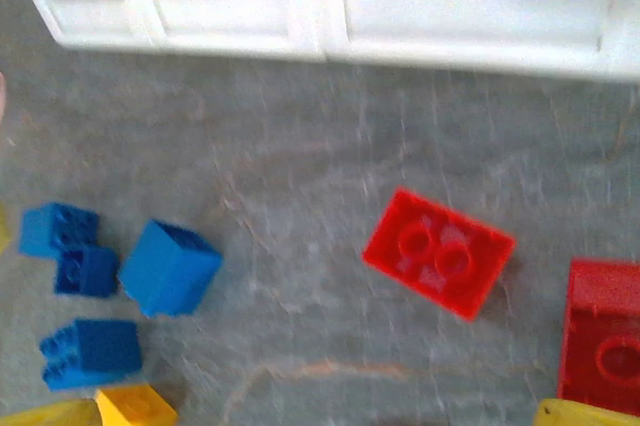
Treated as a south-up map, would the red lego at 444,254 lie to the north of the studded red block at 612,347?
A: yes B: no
B
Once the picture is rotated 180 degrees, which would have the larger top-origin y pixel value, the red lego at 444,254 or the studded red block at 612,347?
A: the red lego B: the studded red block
A
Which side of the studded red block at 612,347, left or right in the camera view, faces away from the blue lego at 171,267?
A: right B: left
A
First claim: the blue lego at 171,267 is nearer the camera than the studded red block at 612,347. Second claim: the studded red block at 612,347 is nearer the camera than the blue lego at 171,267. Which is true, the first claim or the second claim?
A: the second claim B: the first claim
A
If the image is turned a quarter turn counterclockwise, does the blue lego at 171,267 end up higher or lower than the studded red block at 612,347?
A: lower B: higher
A
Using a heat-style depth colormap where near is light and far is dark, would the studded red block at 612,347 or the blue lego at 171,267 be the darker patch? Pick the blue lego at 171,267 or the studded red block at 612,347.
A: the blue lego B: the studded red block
A
